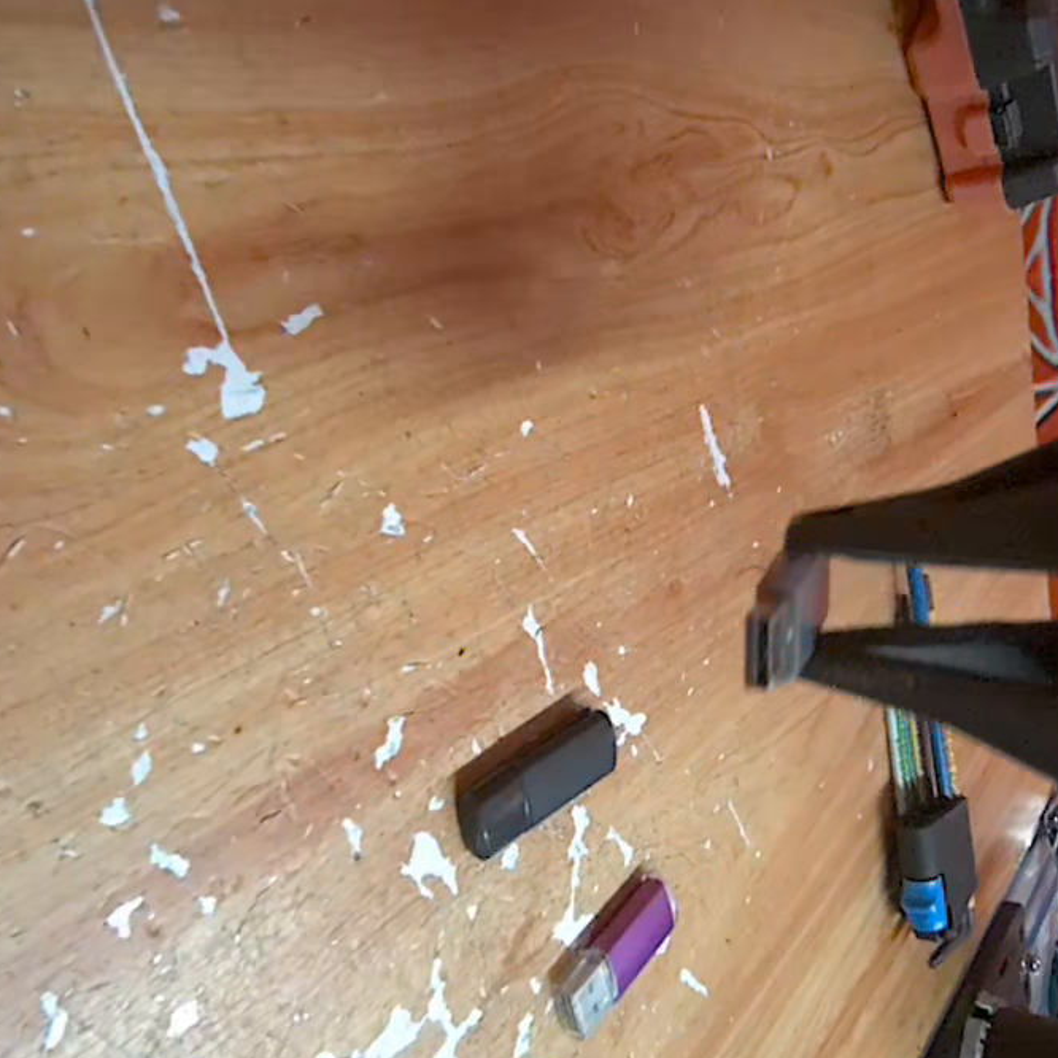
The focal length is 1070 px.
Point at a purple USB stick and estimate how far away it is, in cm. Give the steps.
Location: (625, 939)
Endpoints: (566, 1019), (664, 884)
Span in the image = √((664 − 566)² + (1019 − 884)²) = 167 px
Actual span ≈ 4.7 cm
Depth = focal length × actual span / span in the image = 1070 × 4.7 / 167 = 30.1 cm
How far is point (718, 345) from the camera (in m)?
0.342
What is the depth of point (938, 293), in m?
0.505
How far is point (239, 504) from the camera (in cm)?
20.1
